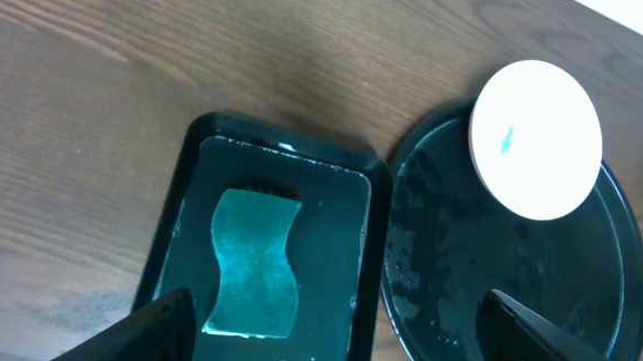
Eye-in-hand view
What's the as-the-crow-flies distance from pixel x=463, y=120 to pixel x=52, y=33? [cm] Roughly 41.8 cm.
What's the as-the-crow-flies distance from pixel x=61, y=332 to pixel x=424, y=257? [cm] Roughly 31.4 cm.
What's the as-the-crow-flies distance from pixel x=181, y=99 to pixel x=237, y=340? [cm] Roughly 22.1 cm.
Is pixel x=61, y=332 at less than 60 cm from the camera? Yes.
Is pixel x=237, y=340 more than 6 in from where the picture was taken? Yes.
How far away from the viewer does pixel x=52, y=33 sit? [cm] The depth is 32.6 cm.
